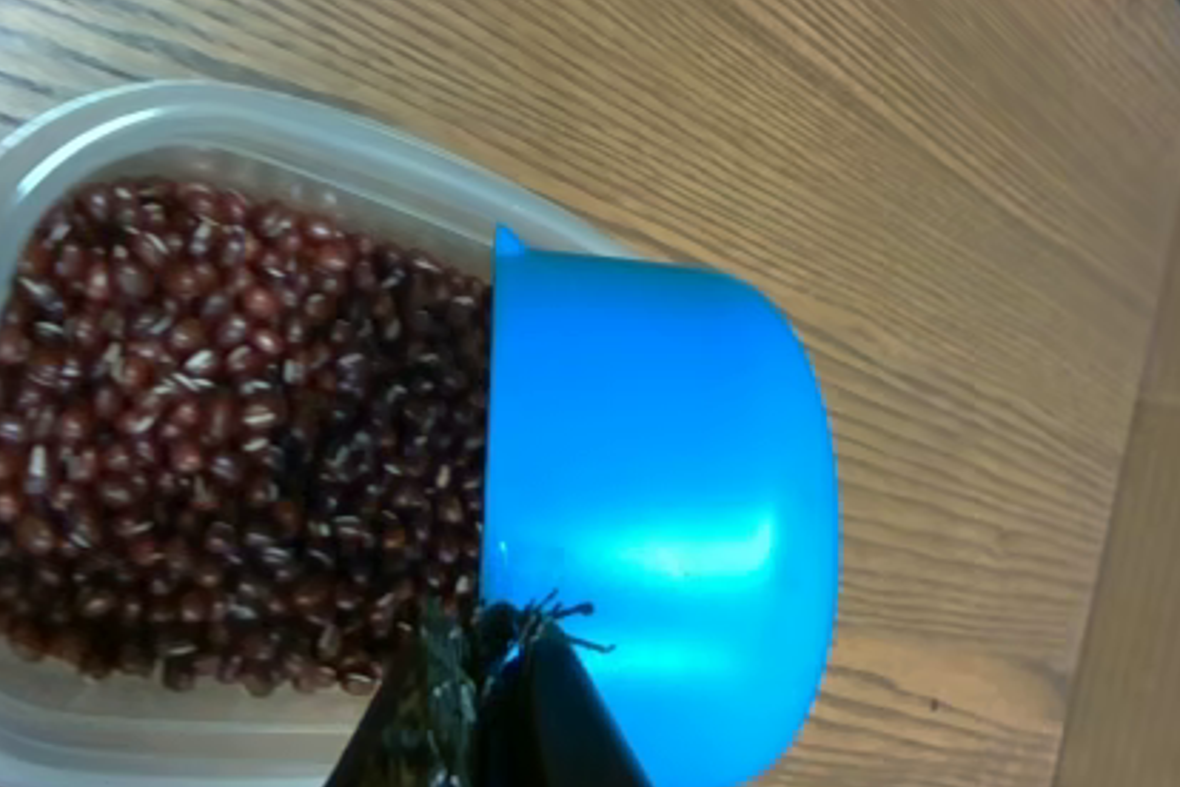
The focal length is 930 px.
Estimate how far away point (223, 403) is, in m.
0.17
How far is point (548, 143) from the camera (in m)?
0.27
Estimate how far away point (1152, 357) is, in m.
0.52
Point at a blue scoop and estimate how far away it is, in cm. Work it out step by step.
Location: (662, 463)
Edges: (485, 506), (835, 520)
Size in the image = √((835 − 485)² + (520 − 506)²) = 350 px
Physical size ≈ 4.1 cm
Depth = focal length × physical size ÷ size in the image = 930 × 4.1 ÷ 350 = 10.9 cm
